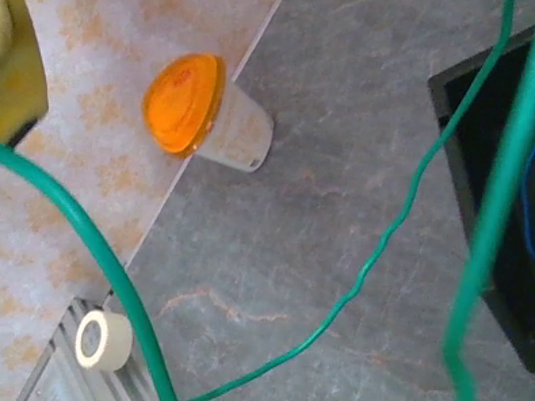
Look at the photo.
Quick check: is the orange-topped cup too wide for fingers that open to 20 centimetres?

No.

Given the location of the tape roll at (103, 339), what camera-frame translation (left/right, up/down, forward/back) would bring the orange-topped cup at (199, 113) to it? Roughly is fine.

11 centimetres to the left, then 22 centimetres down, then 13 centimetres forward.

